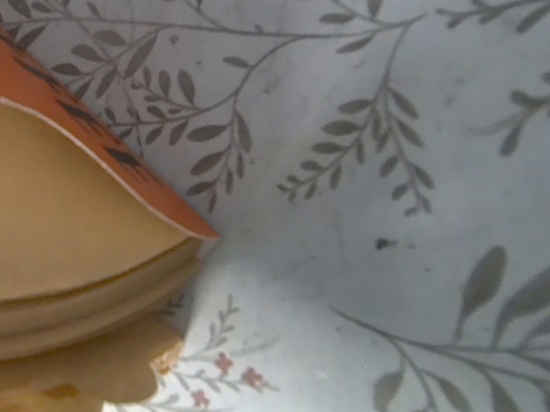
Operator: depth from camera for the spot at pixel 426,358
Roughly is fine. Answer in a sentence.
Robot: The camera depth at the spot at pixel 426,358 is 5 inches.
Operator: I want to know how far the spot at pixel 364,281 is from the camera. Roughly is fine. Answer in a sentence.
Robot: The spot at pixel 364,281 is at a depth of 5 inches.
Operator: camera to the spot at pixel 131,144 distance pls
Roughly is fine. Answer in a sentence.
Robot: The camera depth at the spot at pixel 131,144 is 5 inches.
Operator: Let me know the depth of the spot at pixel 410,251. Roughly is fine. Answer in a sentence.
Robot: The spot at pixel 410,251 is at a depth of 5 inches.
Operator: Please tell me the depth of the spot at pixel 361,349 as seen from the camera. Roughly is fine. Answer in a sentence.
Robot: The spot at pixel 361,349 lies at roughly 5 inches from the camera.
